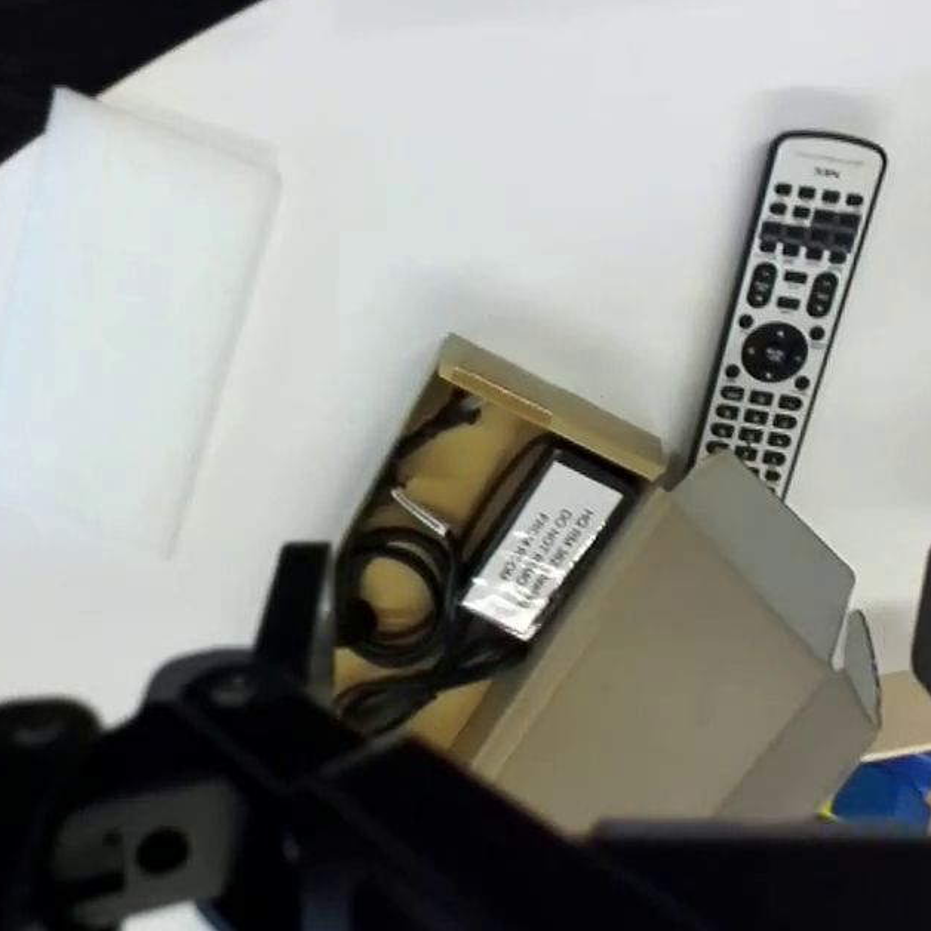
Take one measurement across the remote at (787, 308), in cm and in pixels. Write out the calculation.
Actual size ≈ 4.9 cm
Edges: (734, 294), (838, 323)
Apparent size = √((838 − 734)² + (323 − 294)²) = 108 px
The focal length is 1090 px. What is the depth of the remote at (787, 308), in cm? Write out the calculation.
Depth = focal length × actual size ÷ apparent size = 1090 × 4.9 ÷ 108 = 49.5 cm
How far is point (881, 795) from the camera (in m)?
0.601
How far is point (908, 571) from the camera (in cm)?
56.5
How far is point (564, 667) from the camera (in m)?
0.545
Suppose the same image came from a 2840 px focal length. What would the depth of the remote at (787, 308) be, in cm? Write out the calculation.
Depth = focal length × actual size ÷ apparent size = 2840 × 4.9 ÷ 108 = 128.9 cm
